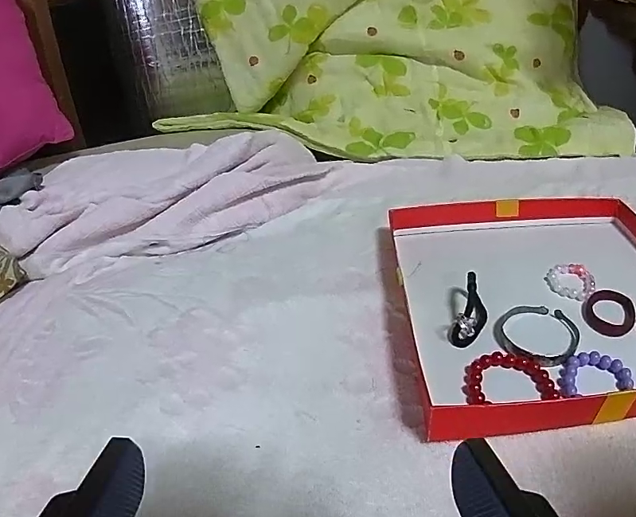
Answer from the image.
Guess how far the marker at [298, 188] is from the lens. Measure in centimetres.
Not visible.
